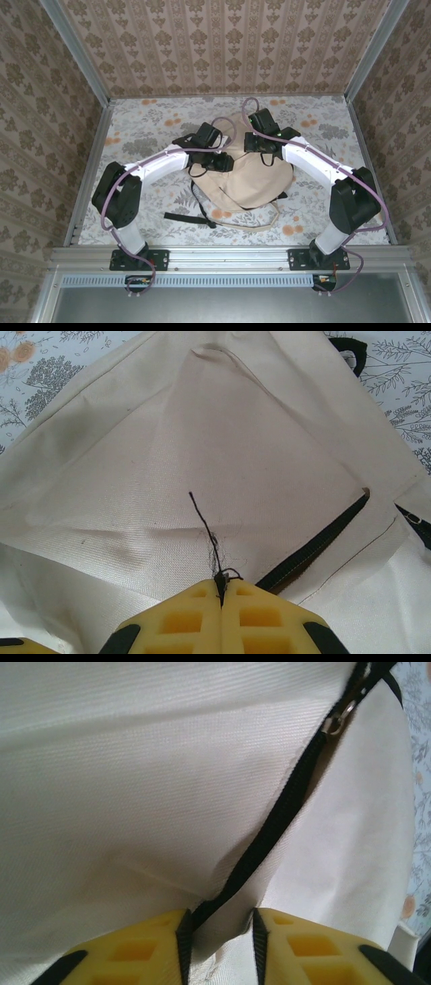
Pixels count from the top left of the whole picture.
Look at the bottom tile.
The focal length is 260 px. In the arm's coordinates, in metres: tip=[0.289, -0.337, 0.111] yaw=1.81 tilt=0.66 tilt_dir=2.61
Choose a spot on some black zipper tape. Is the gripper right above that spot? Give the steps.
Black zipper tape: at (283, 811)
Spot straight below the gripper: (207, 910)
Offset right in the picture ≈ 0.040 m
Offset up in the picture ≈ 0.041 m
Picture right, in the arm's axes = (cos(yaw), sin(yaw)) = (cos(1.81), sin(1.81)) = (-0.237, 0.972)
Picture up, in the arm's axes = (-sin(yaw), cos(yaw)) = (-0.972, -0.237)
Move = offset right × picture right + offset up × picture up = 0.040 × (-0.237, 0.972) + 0.041 × (-0.972, -0.237) = (-0.049, 0.029) m
New position = tip + move = (0.289, -0.337) + (-0.049, 0.029) = (0.240, -0.308) m
Length of the move = √((-0.049)² + 0.029²) = 0.057 m
Lined up (within 0.02 m)? 0.057 ≥ 0.02, so no
